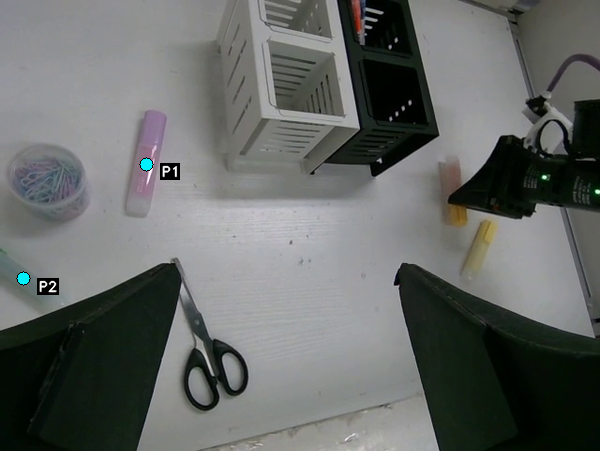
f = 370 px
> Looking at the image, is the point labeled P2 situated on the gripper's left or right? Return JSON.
{"answer": "left"}
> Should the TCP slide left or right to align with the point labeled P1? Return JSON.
{"answer": "left"}
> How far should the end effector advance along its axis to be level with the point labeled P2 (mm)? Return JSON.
{"answer_mm": 92}
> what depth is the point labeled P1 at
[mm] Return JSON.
{"answer_mm": 394}
